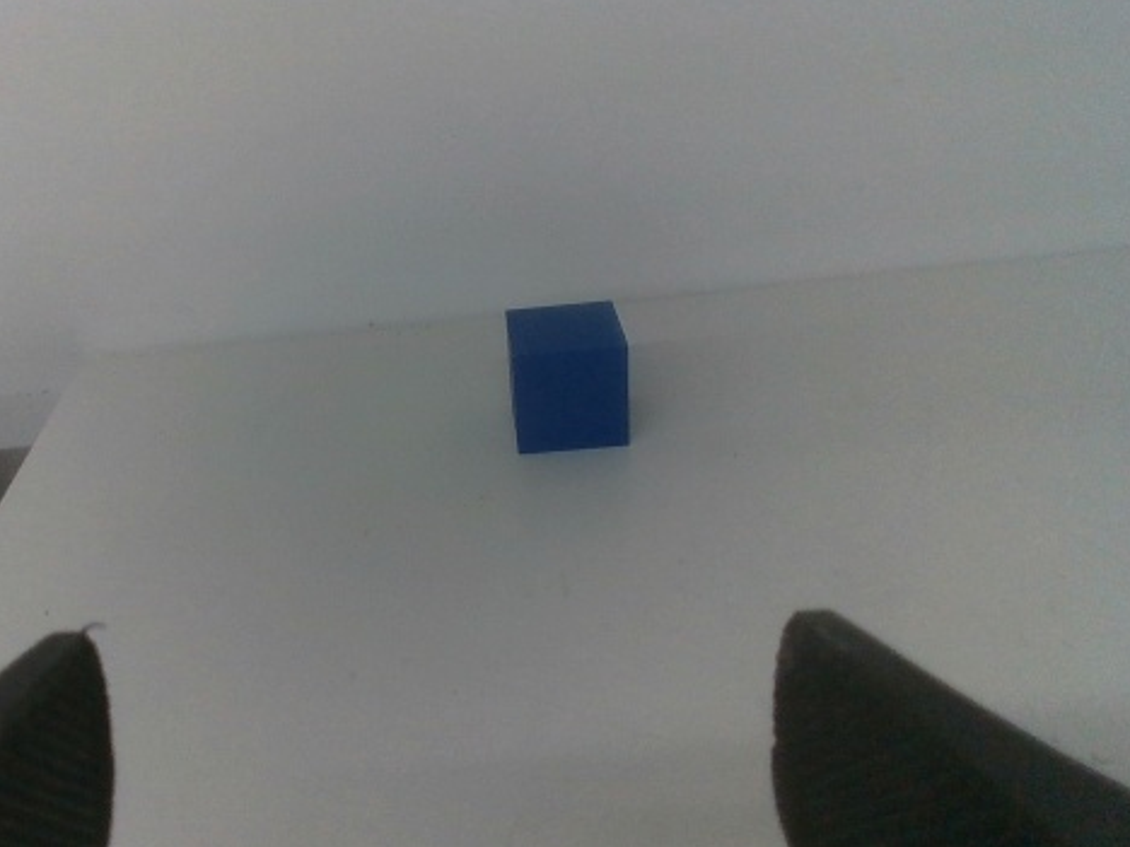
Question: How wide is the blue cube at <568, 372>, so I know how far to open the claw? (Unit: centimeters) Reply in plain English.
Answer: The blue cube at <568, 372>: about 5.0 cm.

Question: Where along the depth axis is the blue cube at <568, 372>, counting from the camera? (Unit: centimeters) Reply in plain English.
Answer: Maybe 48.8 cm.

